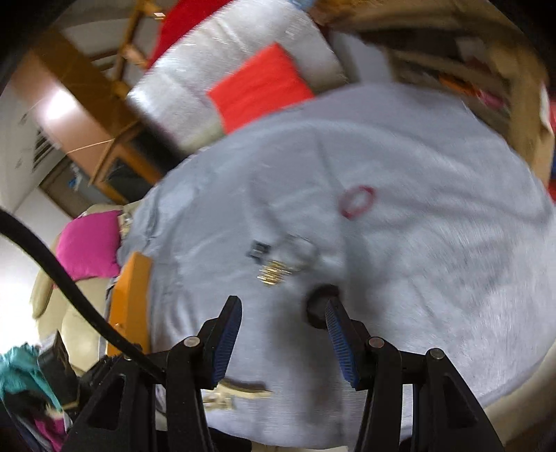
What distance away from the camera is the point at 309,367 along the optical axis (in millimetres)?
193

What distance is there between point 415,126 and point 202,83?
0.971m

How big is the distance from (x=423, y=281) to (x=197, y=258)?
41.1 cm

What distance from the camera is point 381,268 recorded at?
20.2cm

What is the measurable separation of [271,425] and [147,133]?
1.361 meters

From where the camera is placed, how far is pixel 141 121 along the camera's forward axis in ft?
2.832

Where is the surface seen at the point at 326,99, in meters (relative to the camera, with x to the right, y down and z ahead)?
(0.141, -0.453, 0.546)

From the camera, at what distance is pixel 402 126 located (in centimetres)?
29.8

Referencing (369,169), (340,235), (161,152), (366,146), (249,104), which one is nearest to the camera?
(340,235)

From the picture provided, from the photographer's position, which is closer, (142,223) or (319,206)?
(319,206)

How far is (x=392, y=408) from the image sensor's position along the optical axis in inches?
1.70

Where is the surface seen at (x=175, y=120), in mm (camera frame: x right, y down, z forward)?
(-570, -672, 911)

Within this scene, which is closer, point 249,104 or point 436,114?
point 436,114

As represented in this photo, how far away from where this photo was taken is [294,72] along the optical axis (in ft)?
2.159

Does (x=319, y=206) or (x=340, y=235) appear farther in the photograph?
(x=319, y=206)

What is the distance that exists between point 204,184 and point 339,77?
0.768m

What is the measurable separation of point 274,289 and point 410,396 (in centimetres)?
20.3

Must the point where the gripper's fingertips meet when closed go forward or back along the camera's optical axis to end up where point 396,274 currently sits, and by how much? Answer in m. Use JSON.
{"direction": "forward", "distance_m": 0.059}

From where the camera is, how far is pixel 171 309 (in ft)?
1.267

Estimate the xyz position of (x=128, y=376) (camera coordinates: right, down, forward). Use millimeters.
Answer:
(-56, 48, 52)

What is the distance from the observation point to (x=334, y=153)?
0.360m

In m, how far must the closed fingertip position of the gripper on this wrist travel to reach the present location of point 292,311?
0.117

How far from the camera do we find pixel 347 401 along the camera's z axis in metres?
0.151

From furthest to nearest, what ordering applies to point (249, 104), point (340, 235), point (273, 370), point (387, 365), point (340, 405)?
point (249, 104)
point (340, 235)
point (273, 370)
point (340, 405)
point (387, 365)

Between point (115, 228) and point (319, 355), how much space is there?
1025 millimetres

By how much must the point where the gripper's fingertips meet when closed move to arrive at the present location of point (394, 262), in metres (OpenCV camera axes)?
(0.114, -0.019, 0.067)

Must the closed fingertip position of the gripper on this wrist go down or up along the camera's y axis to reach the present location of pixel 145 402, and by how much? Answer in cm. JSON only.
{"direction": "down", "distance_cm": 2.0}
